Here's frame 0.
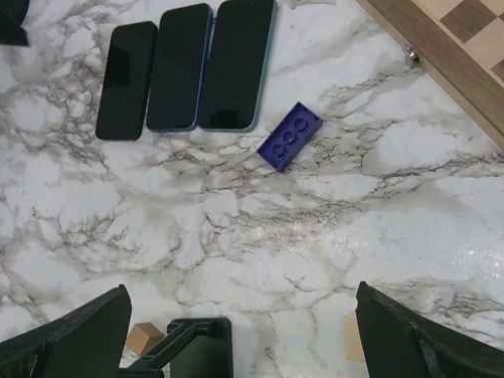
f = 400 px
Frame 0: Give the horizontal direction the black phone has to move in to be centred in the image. right
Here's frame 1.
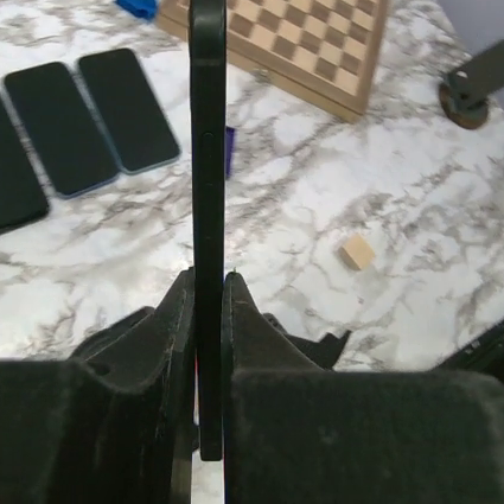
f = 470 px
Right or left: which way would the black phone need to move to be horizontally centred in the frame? right
